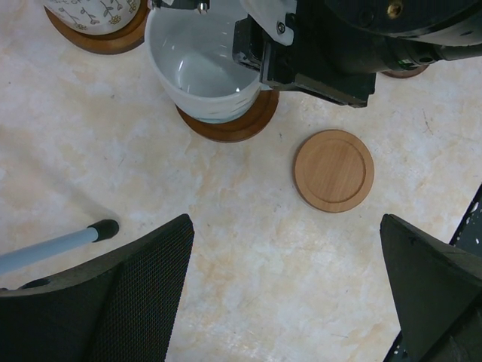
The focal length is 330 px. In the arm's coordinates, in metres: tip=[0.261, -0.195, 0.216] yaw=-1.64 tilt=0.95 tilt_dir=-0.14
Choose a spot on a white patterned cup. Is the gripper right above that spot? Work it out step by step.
White patterned cup: at (93, 16)
Spot straight below the gripper: (268, 213)
Gap right in the picture ≈ -0.159 m
Gap up in the picture ≈ 0.174 m
Picture right, in the arm's axes = (cos(yaw), sin(yaw)) = (cos(-1.64), sin(-1.64)) = (-0.069, -0.998)
Picture up, in the arm's axes = (-sin(yaw), cos(yaw)) = (0.998, -0.069)
Move = gap right × picture right + gap up × picture up = -0.159 × (-0.069, -0.998) + 0.174 × (0.998, -0.069) = (0.185, 0.147) m
Goal = tip + move = (0.261, -0.195) + (0.185, 0.147) = (0.446, -0.048) m
Length of the move = √(0.185² + 0.147²) = 0.236 m
Lined up (within 0.02 m)? 0.236 ≥ 0.02, so no
